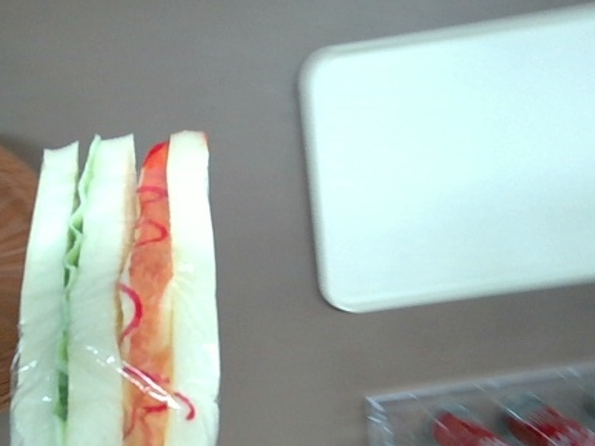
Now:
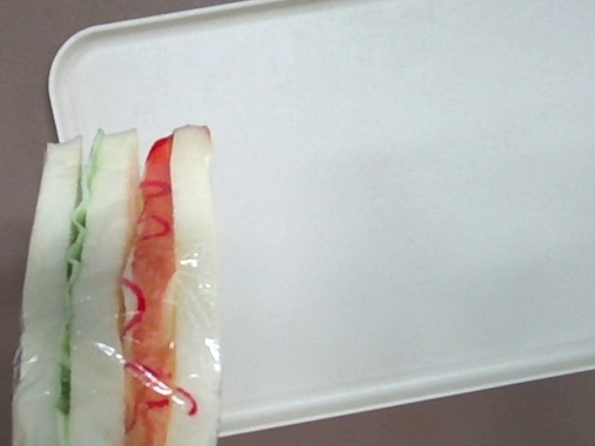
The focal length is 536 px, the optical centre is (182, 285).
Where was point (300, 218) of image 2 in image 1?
[448, 165]
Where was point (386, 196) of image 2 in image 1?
[504, 152]
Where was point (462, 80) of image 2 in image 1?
[558, 79]
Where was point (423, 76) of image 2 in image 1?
[533, 76]
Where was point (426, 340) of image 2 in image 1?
[524, 249]
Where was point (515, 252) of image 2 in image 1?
[588, 191]
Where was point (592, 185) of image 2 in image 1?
out of view
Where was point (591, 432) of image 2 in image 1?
out of view
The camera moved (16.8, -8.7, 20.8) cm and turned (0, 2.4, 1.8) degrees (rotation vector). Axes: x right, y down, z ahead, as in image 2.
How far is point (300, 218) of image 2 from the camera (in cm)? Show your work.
Same point in image 1: (448, 165)
Lens distortion: small
Corrected for the turn = (448, 165) rotated by (0, -2.4, -1.8) degrees = (417, 160)
Parallax in x = 417 − 300 = 117 px
Pixels from centre = 417 − 182 = 235 px
Depth = (focal length × move right − pixels from centre × move ahead) / parallax = (536 × 16.8 − 235 × 20.8) / 117 = (9004.8 − 4888) / 117 = 4116.8 / 117 = 35.2 cm
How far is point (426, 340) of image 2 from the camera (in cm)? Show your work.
Same point in image 1: (524, 249)
Lens distortion: small
Corrected for the turn = (524, 249) rotated by (0, -2.4, -1.8) degrees = (492, 240)
Parallax in y = 240 − 340 = -100 px
Pixels from centre = 240 − 285 = -45 px
Depth = (focal length × move down − pixels from centre × move ahead) / parallax = (536 × (-8.7) − (-45) × 20.8) / (-100) = (-4663.2 − (-936)) / (-100) = -3727.2 / (-100) = 37.3 cm
